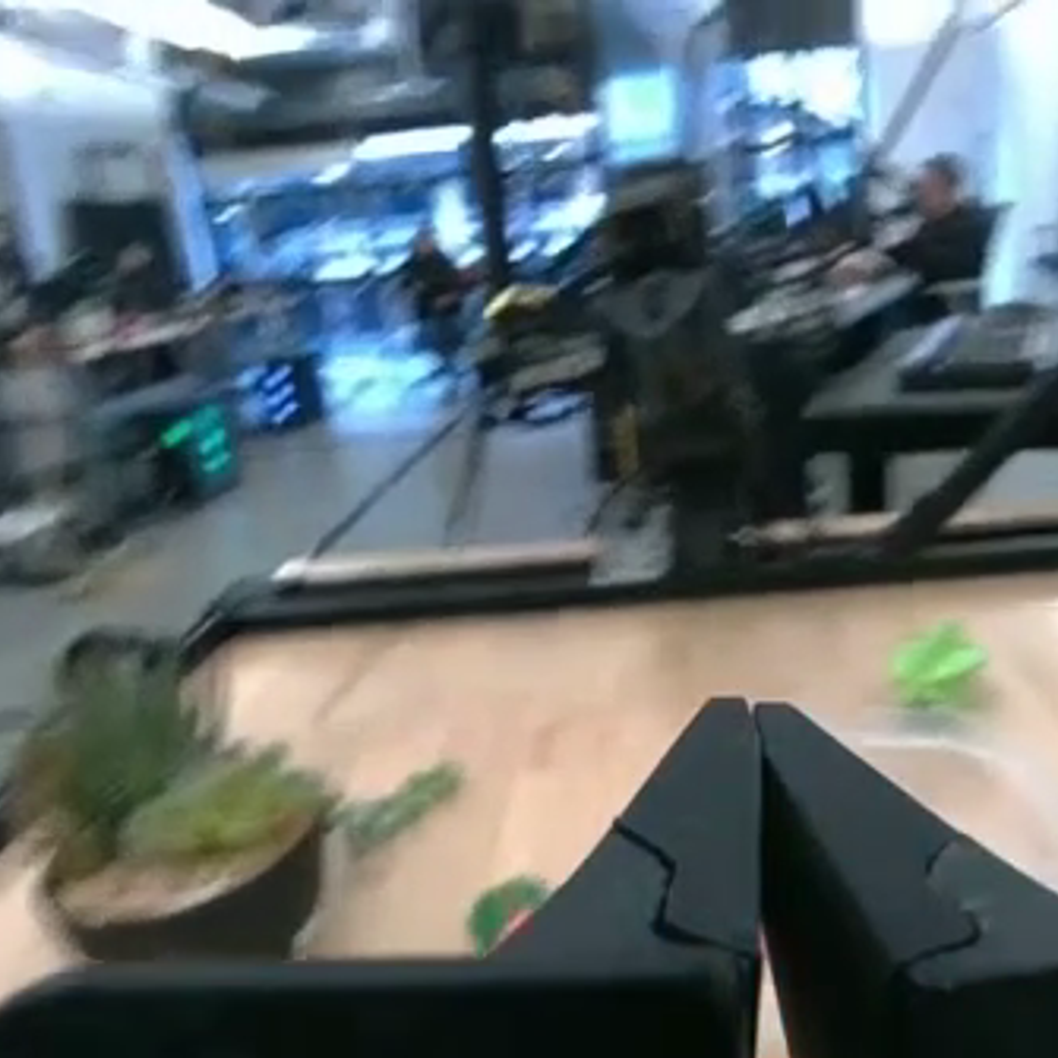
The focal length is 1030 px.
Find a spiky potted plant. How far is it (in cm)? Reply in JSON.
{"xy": [178, 822], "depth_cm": 37.1}
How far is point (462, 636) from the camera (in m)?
0.732
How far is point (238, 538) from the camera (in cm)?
427.8
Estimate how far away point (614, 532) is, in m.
0.855
